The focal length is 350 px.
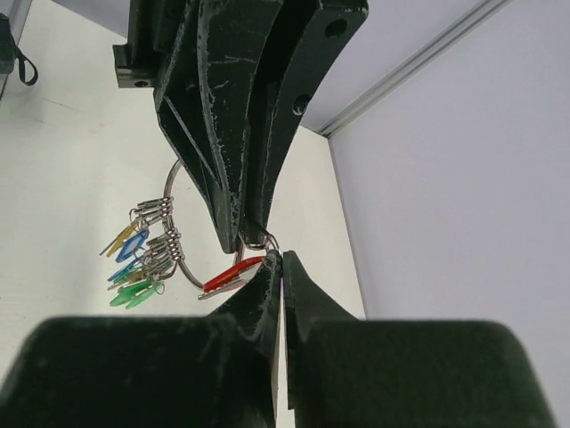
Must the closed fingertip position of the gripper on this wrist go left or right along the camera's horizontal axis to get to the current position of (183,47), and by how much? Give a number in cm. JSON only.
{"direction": "left", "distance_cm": 3.5}

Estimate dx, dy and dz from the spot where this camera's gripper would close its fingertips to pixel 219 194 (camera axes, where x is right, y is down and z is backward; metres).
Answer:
(-0.031, -0.028, -0.017)

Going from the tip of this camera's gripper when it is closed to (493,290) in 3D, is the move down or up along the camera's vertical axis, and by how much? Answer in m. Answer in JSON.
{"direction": "down", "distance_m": 0.116}

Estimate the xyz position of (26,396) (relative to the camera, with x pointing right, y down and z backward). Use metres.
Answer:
(-0.023, 0.016, -0.030)

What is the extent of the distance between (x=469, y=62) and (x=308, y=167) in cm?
42.2

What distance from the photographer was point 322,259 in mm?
765

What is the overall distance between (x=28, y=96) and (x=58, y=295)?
287 mm

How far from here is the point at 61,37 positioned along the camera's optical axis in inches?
21.90

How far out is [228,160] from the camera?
142mm

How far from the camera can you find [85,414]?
0.096ft

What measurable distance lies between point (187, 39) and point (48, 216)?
423 mm

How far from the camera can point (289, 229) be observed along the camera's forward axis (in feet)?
2.406

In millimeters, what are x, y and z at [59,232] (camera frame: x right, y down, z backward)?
(-290, 20, -438)

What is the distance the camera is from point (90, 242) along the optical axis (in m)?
0.458

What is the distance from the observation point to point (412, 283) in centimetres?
74.2

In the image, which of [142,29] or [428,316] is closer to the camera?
[142,29]

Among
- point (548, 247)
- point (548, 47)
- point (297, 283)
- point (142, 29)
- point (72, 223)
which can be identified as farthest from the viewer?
point (548, 47)

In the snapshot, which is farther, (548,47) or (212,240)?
(548,47)

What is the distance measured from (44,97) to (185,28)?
1.674 feet

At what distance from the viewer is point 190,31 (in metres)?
0.114

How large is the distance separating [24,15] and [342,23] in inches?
25.17

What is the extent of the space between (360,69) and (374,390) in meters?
0.925

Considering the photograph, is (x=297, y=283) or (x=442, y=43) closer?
(x=297, y=283)

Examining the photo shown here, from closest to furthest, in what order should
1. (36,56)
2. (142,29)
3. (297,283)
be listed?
1. (297,283)
2. (142,29)
3. (36,56)

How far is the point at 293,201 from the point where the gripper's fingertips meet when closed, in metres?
0.632

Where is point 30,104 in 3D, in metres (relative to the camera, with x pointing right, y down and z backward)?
(-0.358, -0.156, -0.480)

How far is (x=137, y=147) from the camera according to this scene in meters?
0.567
